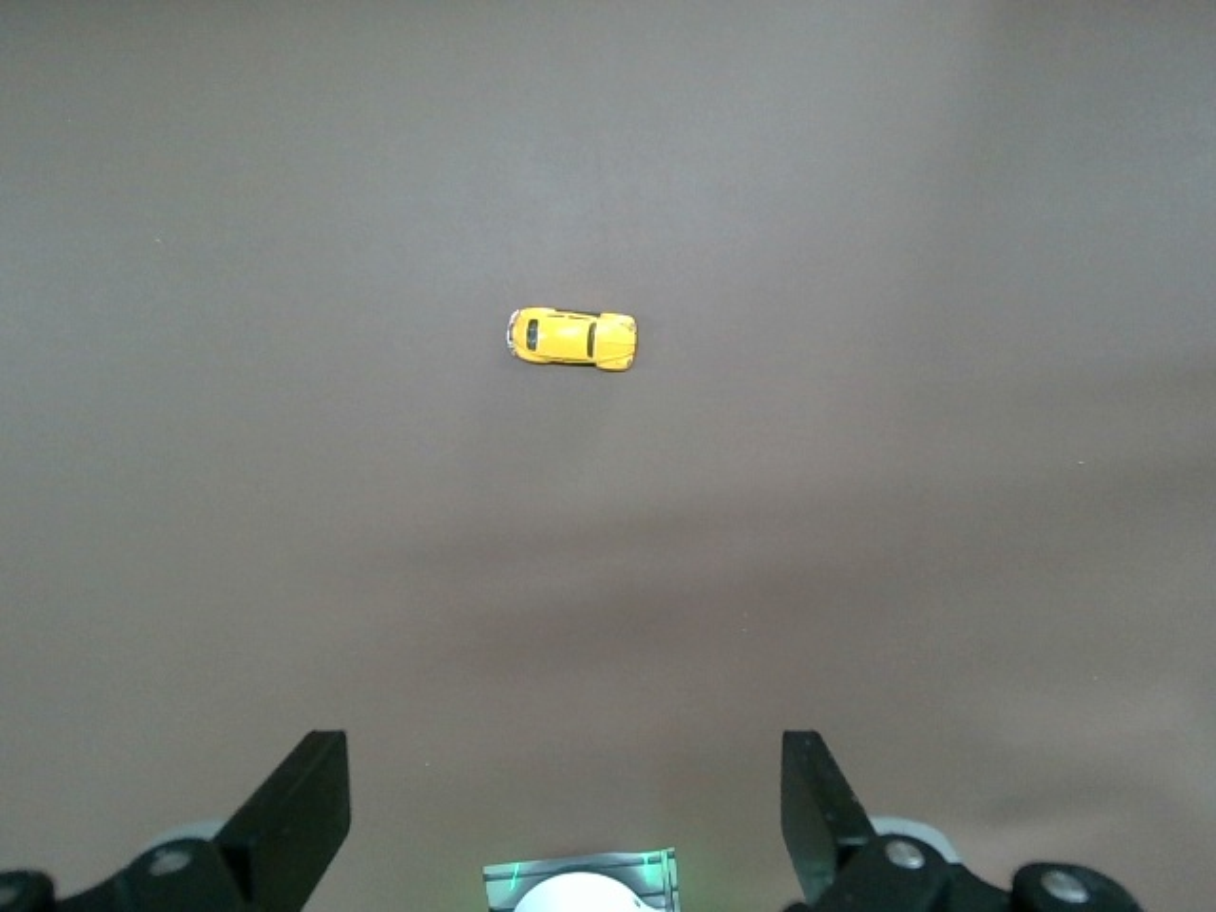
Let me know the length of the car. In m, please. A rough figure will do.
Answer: roughly 0.11 meters
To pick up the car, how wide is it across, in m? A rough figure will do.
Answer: roughly 0.04 meters
